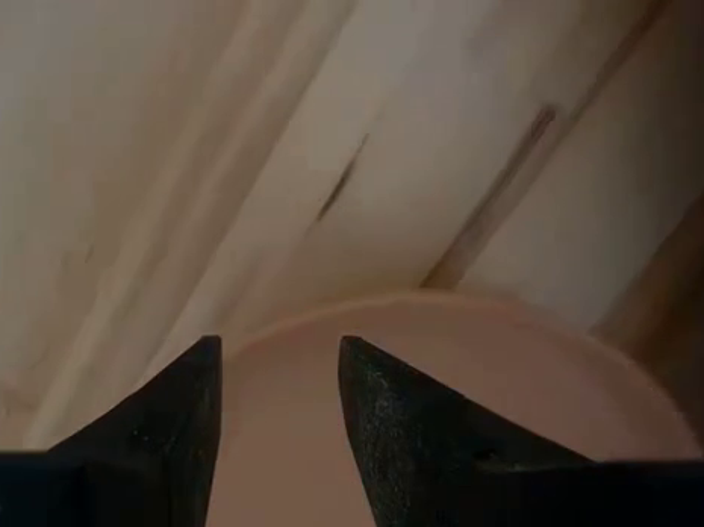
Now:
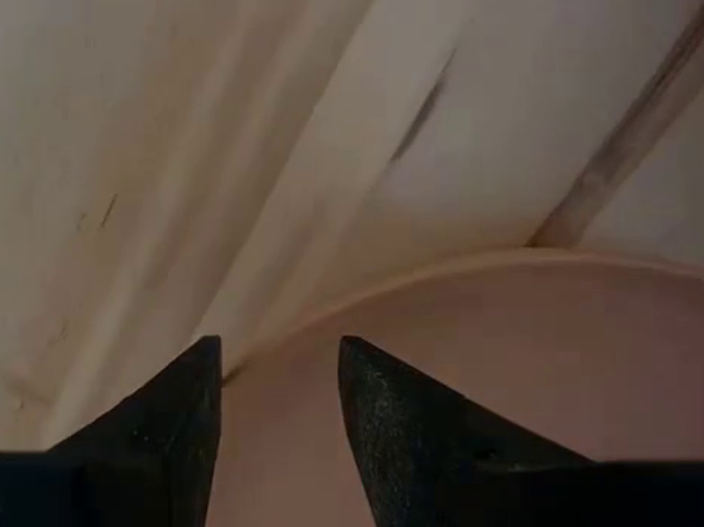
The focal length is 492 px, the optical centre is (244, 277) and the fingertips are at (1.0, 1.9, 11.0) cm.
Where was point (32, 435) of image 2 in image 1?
[17, 438]
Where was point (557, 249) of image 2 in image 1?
[443, 290]
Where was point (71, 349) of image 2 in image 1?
[55, 365]
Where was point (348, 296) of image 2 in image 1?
[285, 326]
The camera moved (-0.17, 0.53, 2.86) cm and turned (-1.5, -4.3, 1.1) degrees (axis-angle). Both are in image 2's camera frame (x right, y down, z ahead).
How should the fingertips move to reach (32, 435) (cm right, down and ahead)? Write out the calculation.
Same point in image 1: (17, 438)
Lens distortion: small
Without the rotation = (17, 438) rotated by (1.5, 4.3, -1.1) degrees = (65, 423)
Disparity in x = 65 - 32 = 33 px
Pixels from centre = 65 - 244 = -179 px
Depth = (focal length * move right - pixels from centre * move ahead) / disparity = (492 * (-0.17) - (-179) * 2.86) / 33 = (-83.64 - (-511.94)) / 33 = 428.3 / 33 = 13.0 cm
Right of the camera = (x - centre x) * depth / focal length = (32 - 244) * 13.0 / 492 = -5.6 cm
Down from the camera = (y - centre y) * depth / focal length = (435 - 277) * 13.0 / 492 = 4.2 cm
Offset = (right, down, depth) - fingertips = (-5.6, 4.2, 13.0) - (1.0, 1.9, 11.0) = (-6.6, 2.3, 2.0) cm
Is that point where the fingertips would close? no
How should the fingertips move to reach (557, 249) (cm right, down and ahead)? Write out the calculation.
Same point in image 1: (443, 290)
Lens distortion: small
Without the rotation = (443, 290) rotated by (1.5, 4.3, -1.1) degrees = (487, 273)
Disparity in x = 487 - 557 = -70 px
Pixels from centre = 487 - 244 = 243 px
Depth = (focal length * move right - pixels from centre * move ahead) / disparity = (492 * (-0.17) - 243 * 2.86) / (-70) = (-83.64 - 694.98) / (-70) = -778.62 / (-70) = 11.1 cm
Right of the camera = (x - centre x) * depth / focal length = (557 - 244) * 11.1 / 492 = 7.1 cm
Down from the camera = (y - centre y) * depth / focal length = (249 - 277) * 11.1 / 492 = -0.6 cm
Offset = (right, down, depth) - fingertips = (7.1, -0.6, 11.1) - (1.0, 1.9, 11.0) = (6.1, -2.5, 0.1) cm
Is that point where the fingertips would close? no
